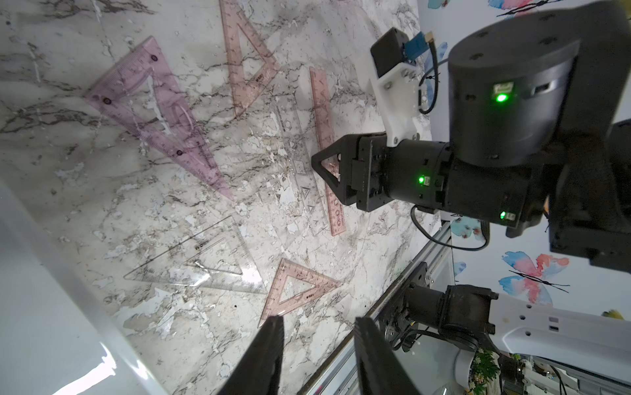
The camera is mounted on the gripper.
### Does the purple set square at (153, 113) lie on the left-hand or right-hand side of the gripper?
left

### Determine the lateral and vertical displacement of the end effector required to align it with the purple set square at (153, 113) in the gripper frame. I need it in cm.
left by 12.7 cm; up by 6.8 cm

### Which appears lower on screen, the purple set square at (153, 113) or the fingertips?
the fingertips

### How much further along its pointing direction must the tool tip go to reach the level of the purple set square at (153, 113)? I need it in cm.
11.9 cm

